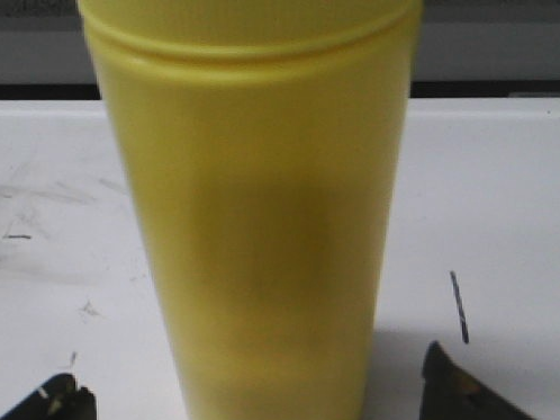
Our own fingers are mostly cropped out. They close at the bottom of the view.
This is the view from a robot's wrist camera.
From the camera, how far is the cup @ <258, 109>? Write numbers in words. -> eighty-seven millimetres
